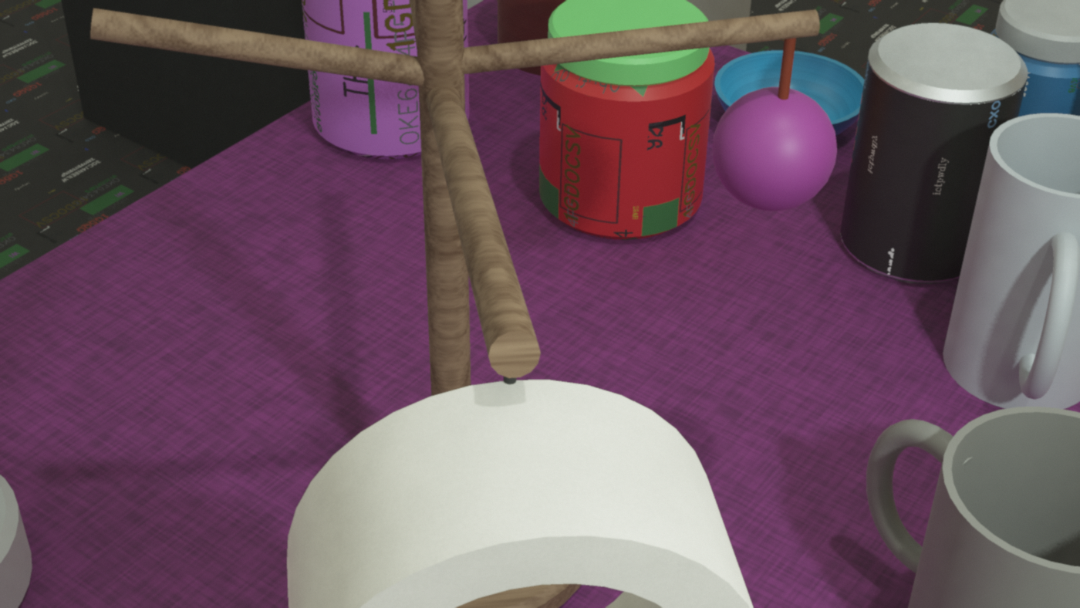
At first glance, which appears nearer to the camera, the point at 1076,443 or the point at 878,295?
the point at 1076,443

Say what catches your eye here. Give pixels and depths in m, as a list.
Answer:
- can (926,146): 0.713 m
- ball (774,149): 0.511 m

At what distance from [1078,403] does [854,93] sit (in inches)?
10.06

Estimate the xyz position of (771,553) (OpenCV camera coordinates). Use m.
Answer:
(0.094, 0.101, 0.618)

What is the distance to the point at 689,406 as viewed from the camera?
0.689 metres

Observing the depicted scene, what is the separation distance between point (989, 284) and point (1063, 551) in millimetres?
136

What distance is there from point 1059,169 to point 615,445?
1.394 feet

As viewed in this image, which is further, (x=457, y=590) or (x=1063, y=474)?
(x=1063, y=474)

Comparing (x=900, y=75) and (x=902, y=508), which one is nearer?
(x=902, y=508)

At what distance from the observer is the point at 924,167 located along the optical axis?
0.720 meters

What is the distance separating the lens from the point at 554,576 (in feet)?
1.014

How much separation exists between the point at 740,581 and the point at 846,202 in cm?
47.0

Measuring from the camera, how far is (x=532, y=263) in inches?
30.47

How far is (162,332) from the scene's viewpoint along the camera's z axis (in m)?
0.726

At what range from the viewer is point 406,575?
30.3 centimetres

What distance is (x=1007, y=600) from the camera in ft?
1.631

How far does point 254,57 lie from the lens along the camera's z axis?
47.8 cm

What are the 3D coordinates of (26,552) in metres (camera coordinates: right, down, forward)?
(-0.199, 0.096, 0.595)
